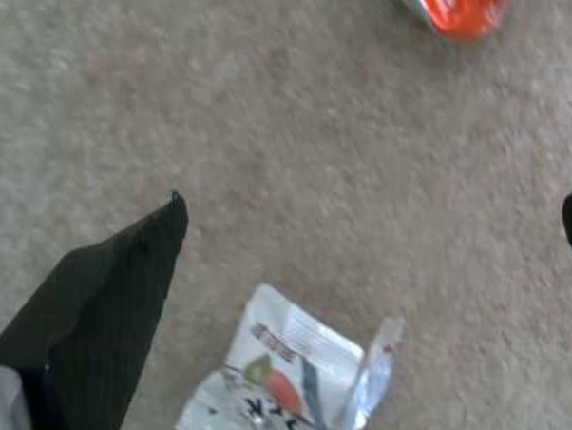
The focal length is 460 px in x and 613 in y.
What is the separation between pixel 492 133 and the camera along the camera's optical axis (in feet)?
0.700

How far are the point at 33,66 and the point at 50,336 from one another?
0.182m

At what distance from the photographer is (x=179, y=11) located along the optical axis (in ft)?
0.719

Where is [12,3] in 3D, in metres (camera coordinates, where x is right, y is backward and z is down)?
(-0.125, -0.227, -0.073)

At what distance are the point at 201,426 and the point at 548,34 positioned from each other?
215 mm

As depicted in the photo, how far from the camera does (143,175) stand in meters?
0.226

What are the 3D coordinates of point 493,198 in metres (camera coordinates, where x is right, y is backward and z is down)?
(0.100, -0.212, -0.006)

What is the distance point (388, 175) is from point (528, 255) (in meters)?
0.074

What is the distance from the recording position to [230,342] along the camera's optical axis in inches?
8.69

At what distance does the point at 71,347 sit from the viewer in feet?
0.259

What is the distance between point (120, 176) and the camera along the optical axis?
0.227 metres

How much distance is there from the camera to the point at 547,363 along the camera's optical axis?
0.205m

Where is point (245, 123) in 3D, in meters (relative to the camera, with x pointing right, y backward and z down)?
(-0.019, -0.224, -0.033)

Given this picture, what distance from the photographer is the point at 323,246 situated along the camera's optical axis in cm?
21.8

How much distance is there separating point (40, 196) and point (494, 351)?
0.222 meters

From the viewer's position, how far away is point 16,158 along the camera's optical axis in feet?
0.755

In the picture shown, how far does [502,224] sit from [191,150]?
152 millimetres

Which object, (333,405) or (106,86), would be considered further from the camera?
(106,86)

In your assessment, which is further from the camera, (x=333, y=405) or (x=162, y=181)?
(x=162, y=181)

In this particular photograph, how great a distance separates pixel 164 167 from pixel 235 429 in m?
0.096
